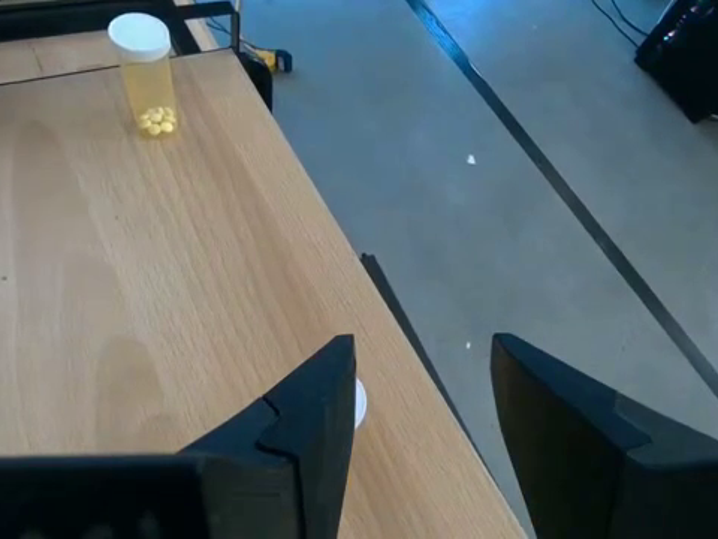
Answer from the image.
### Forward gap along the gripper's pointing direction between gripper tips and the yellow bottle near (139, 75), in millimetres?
around 164 millimetres

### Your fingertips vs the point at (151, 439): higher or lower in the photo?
higher

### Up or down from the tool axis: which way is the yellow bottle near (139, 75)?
up

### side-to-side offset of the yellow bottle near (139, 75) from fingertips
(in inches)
5.3 inches left

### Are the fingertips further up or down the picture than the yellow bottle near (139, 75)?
down

